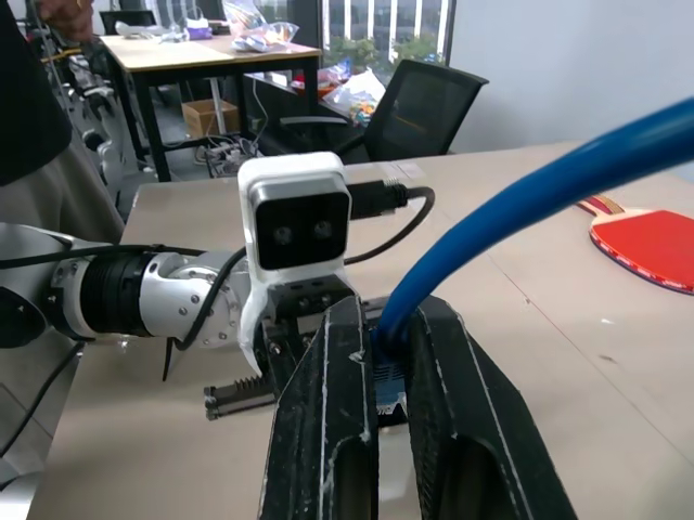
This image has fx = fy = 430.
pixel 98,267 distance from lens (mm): 267
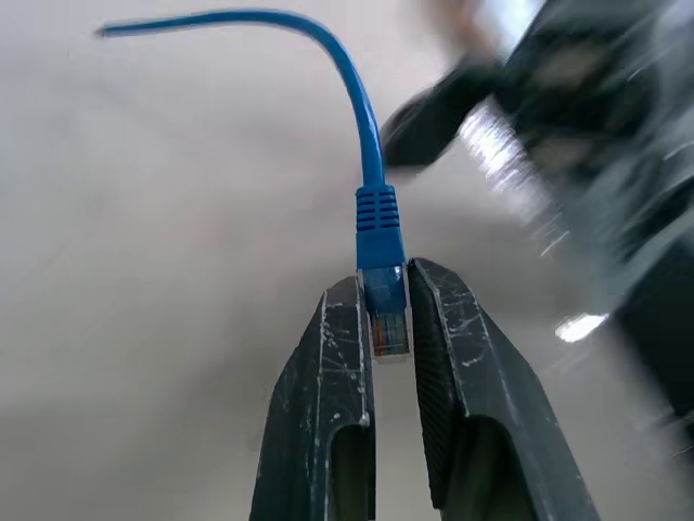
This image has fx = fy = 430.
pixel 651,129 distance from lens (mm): 147
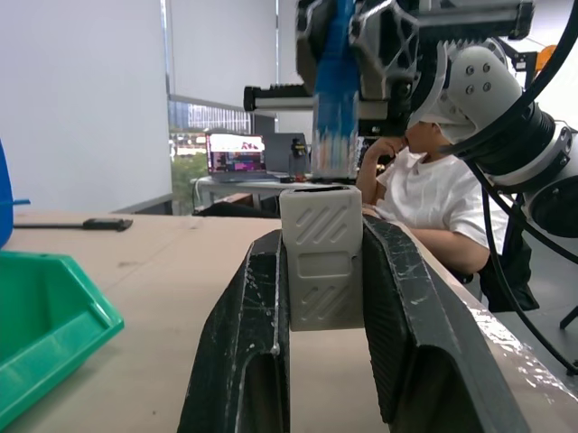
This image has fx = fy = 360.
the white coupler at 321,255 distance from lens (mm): 84
